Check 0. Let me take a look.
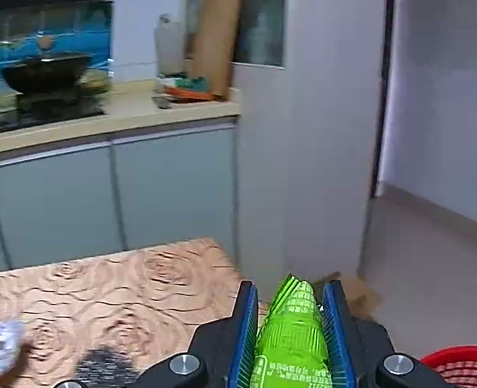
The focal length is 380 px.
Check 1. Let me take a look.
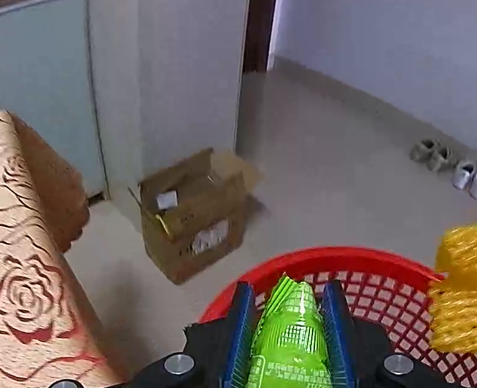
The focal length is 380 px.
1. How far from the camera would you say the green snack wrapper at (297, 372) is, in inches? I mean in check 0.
As far as I can tell, the green snack wrapper at (297, 372) is 3.4 in from the camera.
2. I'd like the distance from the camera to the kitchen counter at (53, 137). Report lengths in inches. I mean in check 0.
The kitchen counter at (53, 137) lies at roughly 35.7 in from the camera.
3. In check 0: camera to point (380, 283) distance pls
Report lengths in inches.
The estimated depth of point (380, 283) from the camera is 61.1 in.
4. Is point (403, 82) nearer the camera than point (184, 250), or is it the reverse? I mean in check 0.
Looking at point (403, 82) and point (184, 250), what sits nearer the lens is point (184, 250).
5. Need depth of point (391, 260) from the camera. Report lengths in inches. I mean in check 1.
The depth of point (391, 260) is 9.6 in.
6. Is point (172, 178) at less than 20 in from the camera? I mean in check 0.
no
